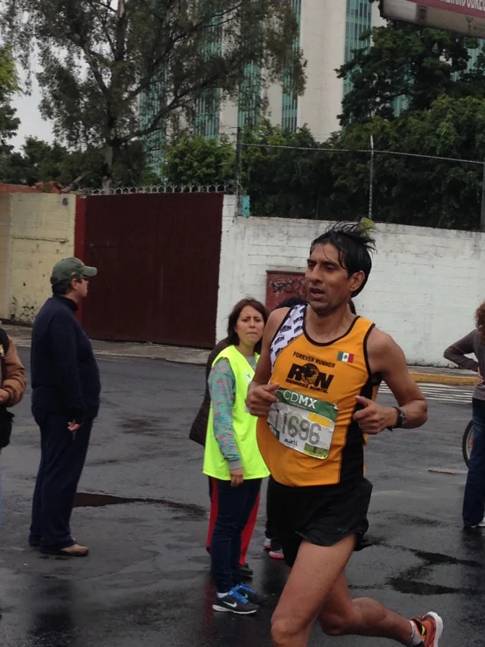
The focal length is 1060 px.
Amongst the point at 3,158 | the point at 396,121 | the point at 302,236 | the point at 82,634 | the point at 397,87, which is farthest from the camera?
the point at 3,158

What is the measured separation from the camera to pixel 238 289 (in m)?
21.9

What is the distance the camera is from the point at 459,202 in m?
22.2

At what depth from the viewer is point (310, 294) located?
4.17 m

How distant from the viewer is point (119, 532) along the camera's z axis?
7238 millimetres

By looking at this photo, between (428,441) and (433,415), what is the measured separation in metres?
2.44

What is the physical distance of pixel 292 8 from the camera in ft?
116

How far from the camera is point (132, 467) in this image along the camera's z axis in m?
9.62

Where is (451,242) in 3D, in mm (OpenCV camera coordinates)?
(4274, -1649, 21781)

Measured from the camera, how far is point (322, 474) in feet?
13.5

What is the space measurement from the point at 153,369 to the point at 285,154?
7712 millimetres

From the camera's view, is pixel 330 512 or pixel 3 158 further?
pixel 3 158

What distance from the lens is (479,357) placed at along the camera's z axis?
7.74 metres

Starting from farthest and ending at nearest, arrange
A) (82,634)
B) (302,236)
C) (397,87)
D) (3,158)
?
(3,158) > (397,87) > (302,236) > (82,634)

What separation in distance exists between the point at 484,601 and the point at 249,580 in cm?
134

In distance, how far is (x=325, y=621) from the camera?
423 cm

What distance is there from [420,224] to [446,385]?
4625 millimetres

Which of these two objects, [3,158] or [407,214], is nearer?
[407,214]

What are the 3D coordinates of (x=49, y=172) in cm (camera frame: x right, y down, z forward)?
(-817, -641, 4506)

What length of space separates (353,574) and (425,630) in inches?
71.1

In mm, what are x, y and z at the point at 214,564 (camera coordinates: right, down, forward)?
(-146, 1278, 5648)

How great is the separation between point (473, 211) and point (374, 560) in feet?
57.2

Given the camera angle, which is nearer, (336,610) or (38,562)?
(336,610)
